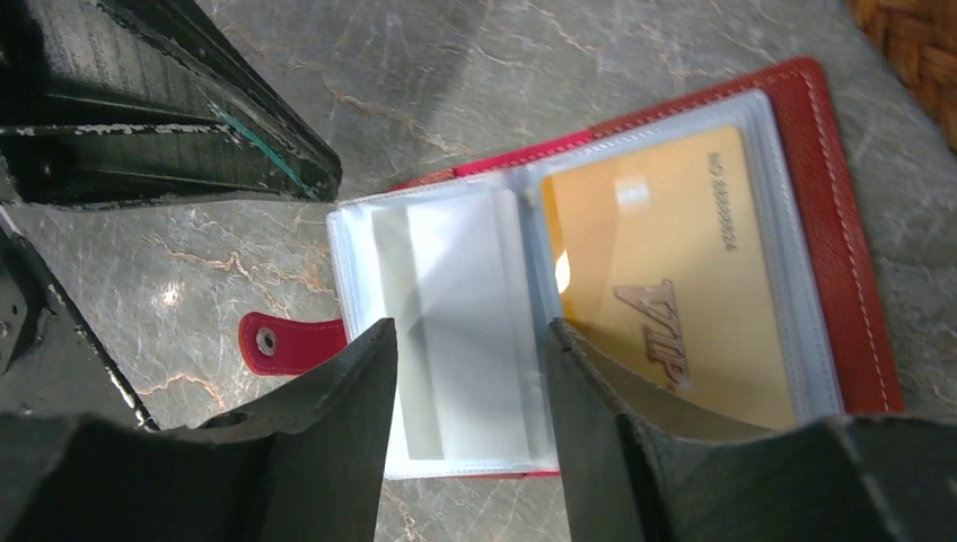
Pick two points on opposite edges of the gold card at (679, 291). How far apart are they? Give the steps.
Physical size ≈ 5.2 cm
Edge pixels: (564, 313), (766, 275)
Size in the image = sqrt((766 - 564)^2 + (313 - 275)^2) = 206 px
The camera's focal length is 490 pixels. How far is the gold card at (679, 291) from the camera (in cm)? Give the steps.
Distance from the camera = focal length * physical size / size in the image = 490 * 5.2 / 206 = 12.4 cm
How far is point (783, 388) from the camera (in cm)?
12.0
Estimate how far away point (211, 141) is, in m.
0.131
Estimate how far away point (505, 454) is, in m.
0.156
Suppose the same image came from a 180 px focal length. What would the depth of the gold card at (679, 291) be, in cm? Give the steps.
Distance from the camera = focal length * physical size / size in the image = 180 * 5.2 / 206 = 4.5 cm
